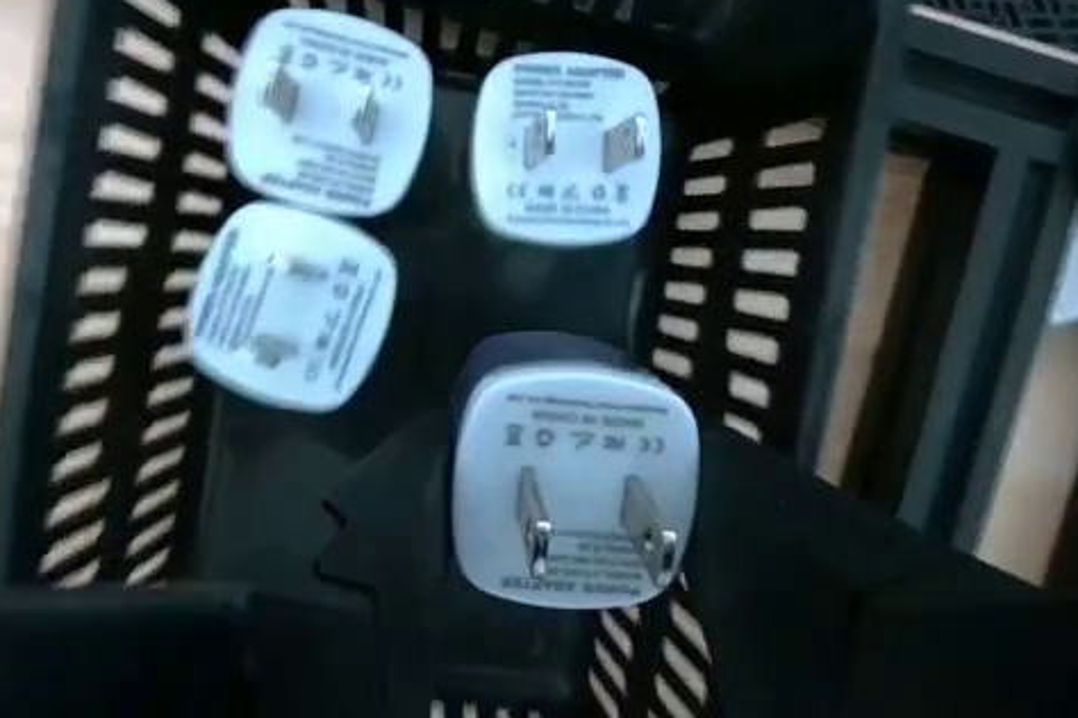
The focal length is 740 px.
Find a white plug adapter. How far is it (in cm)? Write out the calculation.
Location: (576, 478)
Edges: (566, 606), (583, 362)
Size in the image = sqrt((583 - 566)**2 + (606 - 362)**2) = 245 px
Real size ~ 3.2 cm
Depth = focal length * real size / size in the image = 740 * 3.2 / 245 = 9.7 cm
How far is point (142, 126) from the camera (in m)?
0.113
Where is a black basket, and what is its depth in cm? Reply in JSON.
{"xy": [146, 241], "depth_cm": 11.9}
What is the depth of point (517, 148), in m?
0.112
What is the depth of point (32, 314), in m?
0.097
